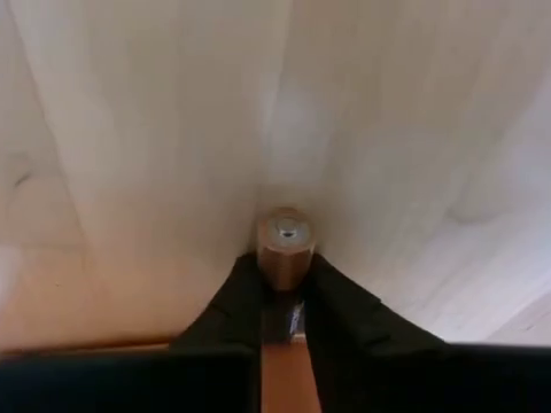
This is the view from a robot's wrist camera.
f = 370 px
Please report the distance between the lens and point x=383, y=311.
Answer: 73mm
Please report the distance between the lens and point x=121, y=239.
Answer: 102mm
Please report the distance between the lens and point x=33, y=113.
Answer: 72mm
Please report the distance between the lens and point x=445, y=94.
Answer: 70mm
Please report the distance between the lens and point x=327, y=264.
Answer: 98mm
